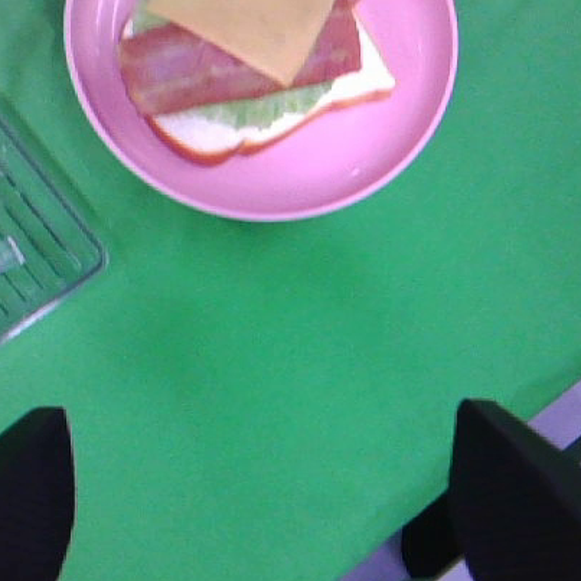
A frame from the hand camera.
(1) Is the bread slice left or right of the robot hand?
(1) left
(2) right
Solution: (1) left
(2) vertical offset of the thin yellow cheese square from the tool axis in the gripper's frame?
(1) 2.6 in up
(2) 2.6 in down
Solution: (1) 2.6 in up
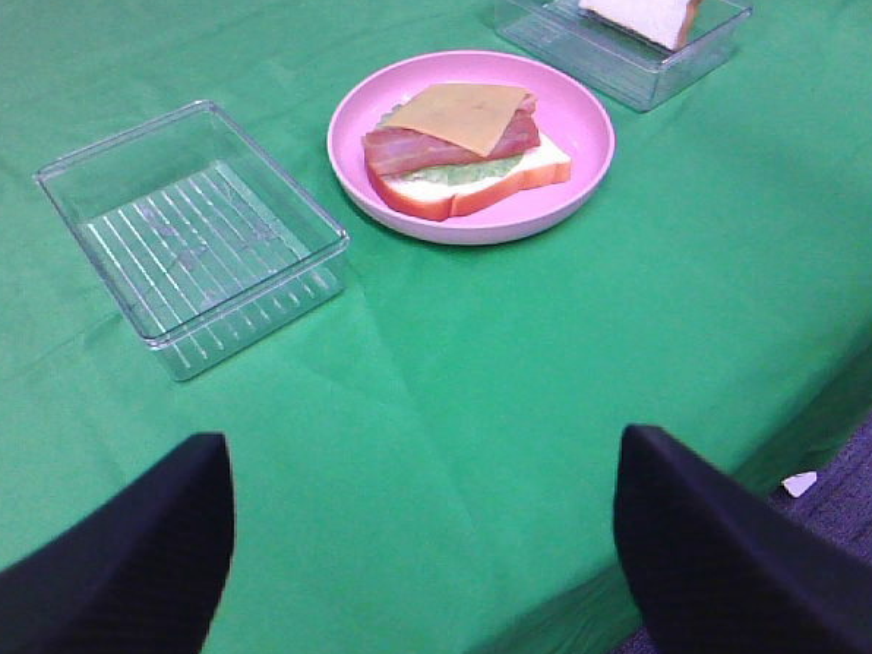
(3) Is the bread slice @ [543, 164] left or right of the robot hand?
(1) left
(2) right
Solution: (2) right
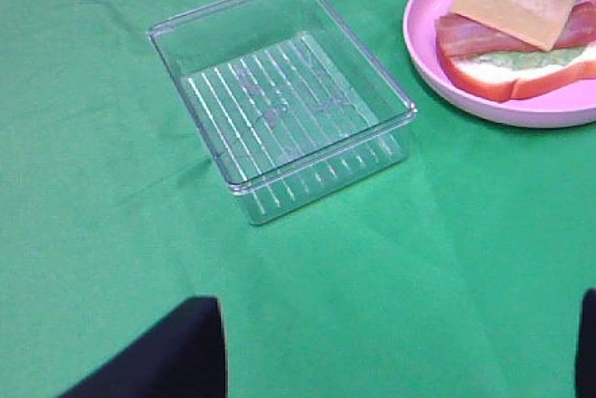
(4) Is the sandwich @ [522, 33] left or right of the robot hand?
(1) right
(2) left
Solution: (1) right
